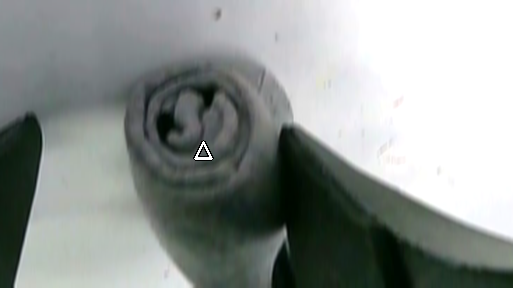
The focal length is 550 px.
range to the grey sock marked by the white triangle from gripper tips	1.4 centimeters
